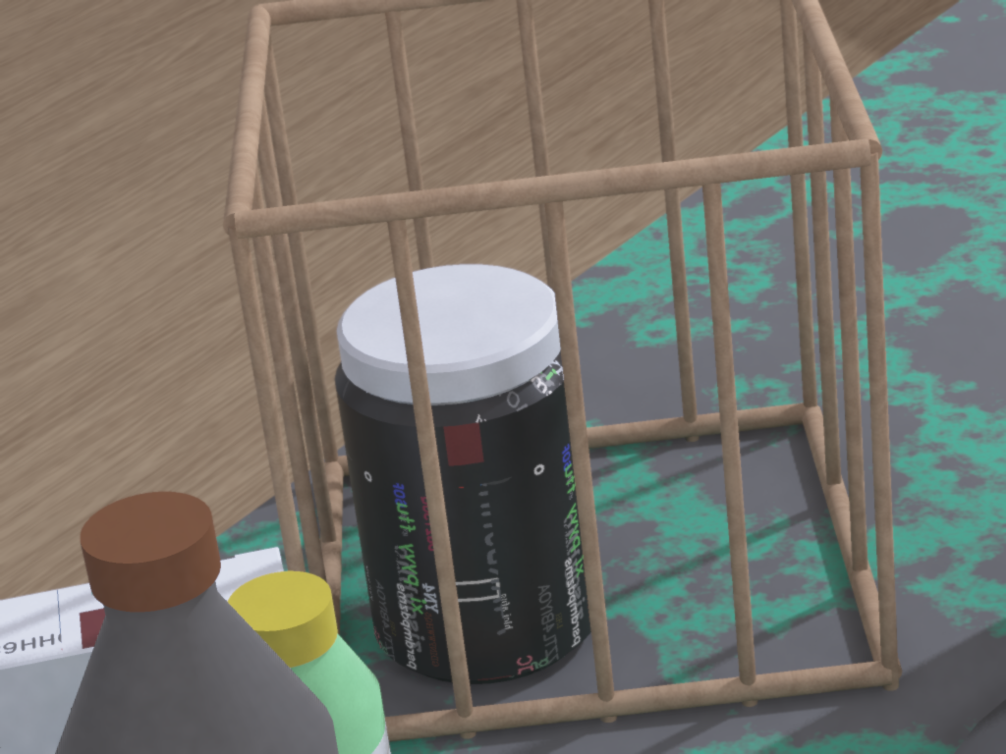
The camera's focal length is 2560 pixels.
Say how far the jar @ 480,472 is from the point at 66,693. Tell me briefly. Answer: The distance is about 6.0 inches.
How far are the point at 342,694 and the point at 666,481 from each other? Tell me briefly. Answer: ~11.0 inches
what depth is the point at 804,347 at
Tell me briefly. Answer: 38.7 inches.
